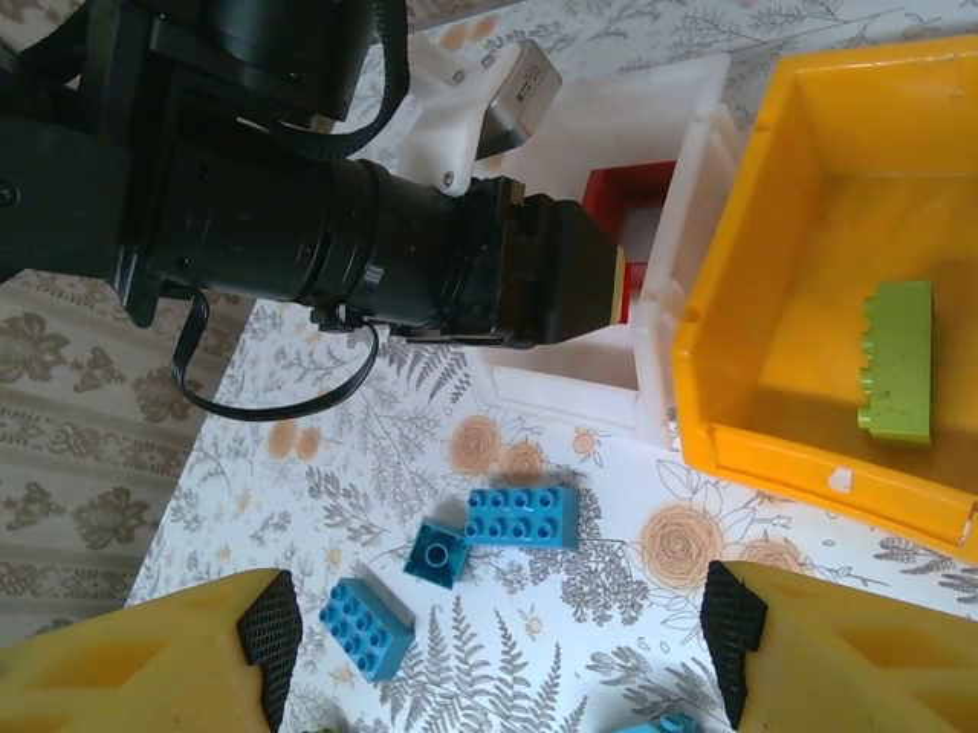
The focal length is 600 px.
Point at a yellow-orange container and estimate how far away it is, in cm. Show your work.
Position in the image: (734, 338)
Opposite edges: (825, 52), (825, 507)
Apparent size = 507 − 52 = 455 px
True size ≈ 18.5 cm
Distance from the camera = focal length × true size / apparent size = 600 × 18.5 / 455 = 24.4 cm
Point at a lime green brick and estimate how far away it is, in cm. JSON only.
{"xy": [899, 364], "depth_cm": 23.2}
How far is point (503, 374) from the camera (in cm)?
33.6
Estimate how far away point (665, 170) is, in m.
0.339
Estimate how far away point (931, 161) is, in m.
0.264
